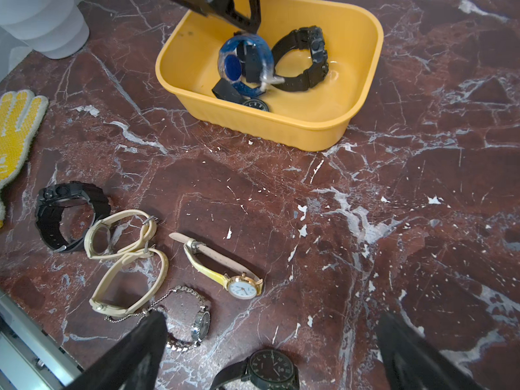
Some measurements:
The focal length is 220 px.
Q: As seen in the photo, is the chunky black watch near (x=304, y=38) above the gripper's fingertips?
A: yes
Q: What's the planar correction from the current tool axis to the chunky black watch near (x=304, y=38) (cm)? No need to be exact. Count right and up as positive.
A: (4, 13)
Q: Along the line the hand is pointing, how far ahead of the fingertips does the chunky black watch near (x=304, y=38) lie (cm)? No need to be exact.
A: 28
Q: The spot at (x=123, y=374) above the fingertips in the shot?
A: no
